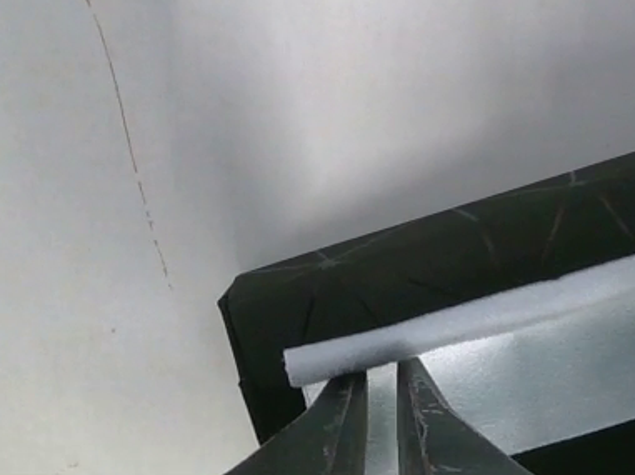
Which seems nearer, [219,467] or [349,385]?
[349,385]

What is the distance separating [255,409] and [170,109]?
0.071m

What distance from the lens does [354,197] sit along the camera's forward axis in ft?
0.518

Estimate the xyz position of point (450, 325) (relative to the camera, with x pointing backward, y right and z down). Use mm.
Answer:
(-127, 27, 18)

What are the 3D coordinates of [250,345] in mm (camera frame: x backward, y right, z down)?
(-133, -13, 22)

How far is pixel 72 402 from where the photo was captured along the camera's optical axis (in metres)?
0.163

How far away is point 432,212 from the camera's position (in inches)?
6.24

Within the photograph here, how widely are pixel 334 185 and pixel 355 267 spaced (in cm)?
2.8

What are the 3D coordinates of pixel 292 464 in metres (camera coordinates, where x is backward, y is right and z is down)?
(-0.084, -0.003, 0.030)

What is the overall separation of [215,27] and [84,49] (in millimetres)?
29

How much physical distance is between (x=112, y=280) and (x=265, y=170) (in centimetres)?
4.5

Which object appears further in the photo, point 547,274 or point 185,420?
point 185,420

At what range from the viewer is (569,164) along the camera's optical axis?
157 mm

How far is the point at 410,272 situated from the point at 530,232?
0.027 meters

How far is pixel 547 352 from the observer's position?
16.2 cm

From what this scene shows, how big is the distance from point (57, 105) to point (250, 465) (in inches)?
4.09

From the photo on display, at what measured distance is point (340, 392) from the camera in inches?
4.53

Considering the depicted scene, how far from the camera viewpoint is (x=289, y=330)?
0.133 m

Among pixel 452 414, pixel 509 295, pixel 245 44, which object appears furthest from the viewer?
pixel 245 44

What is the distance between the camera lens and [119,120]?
155 millimetres

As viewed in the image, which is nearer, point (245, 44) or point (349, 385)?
point (349, 385)

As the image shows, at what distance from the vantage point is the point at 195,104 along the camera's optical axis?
15.5cm

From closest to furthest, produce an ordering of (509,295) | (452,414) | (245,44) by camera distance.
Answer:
(452,414), (509,295), (245,44)
